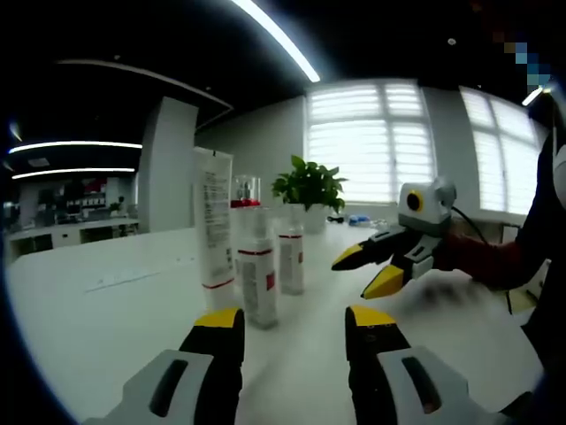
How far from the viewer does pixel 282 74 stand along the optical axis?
2.12 m

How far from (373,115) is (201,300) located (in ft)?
8.60

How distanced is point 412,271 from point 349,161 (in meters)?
2.29

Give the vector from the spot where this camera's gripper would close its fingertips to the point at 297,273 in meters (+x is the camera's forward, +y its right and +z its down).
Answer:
(0.123, 0.011, 0.017)

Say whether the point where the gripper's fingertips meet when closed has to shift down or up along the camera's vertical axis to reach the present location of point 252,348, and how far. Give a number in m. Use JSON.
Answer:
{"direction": "down", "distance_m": 0.061}

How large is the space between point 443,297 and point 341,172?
2257 mm

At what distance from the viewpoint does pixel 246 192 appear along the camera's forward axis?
0.869ft

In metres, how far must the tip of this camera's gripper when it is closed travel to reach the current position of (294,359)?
0.06

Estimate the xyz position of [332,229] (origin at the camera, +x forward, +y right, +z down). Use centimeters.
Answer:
(92.2, 20.6, 3.4)

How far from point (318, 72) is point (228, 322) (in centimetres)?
301.2

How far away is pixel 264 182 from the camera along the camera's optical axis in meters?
2.76

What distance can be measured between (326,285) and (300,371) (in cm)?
17.4

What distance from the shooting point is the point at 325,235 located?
75.6 cm

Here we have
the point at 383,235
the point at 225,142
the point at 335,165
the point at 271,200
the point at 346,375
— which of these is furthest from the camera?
the point at 225,142

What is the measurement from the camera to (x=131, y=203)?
11.216 feet

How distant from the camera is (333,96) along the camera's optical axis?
2.20 m

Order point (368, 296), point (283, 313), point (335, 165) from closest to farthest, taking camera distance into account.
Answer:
point (368, 296) < point (283, 313) < point (335, 165)

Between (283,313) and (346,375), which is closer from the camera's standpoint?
(346,375)

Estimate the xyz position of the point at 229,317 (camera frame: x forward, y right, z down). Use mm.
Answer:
(89, -34, 51)

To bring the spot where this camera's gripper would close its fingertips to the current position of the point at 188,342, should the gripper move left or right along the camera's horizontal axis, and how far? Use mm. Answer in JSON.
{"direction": "left", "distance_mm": 44}

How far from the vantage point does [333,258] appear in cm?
42.7

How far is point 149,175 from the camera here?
189.1 cm

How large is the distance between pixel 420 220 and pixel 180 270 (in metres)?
0.41

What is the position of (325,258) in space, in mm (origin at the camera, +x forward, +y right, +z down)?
(434, 79, 83)

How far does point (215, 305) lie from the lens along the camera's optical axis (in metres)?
0.19

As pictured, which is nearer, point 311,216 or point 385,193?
point 311,216

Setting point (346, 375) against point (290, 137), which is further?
point (290, 137)
